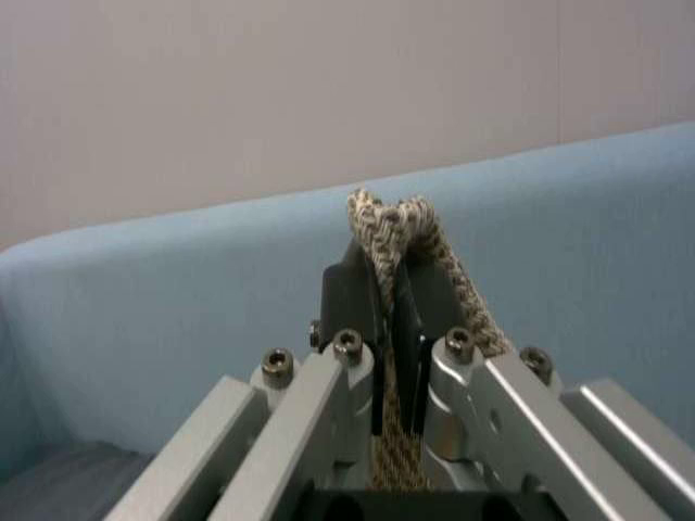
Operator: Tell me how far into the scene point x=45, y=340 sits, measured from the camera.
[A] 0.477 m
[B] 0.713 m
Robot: B
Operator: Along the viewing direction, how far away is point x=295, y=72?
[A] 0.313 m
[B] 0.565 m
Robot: B
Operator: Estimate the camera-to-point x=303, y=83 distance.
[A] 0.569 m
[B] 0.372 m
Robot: A
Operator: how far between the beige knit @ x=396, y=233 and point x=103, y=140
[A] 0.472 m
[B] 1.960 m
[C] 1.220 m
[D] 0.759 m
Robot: D
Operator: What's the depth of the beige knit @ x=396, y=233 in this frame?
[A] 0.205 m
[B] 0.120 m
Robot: B
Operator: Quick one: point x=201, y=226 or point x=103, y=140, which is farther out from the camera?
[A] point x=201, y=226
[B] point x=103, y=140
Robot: B
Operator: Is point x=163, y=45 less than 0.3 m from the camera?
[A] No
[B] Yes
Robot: A
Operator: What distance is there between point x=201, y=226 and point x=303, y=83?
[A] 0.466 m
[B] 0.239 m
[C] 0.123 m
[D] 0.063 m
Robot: B
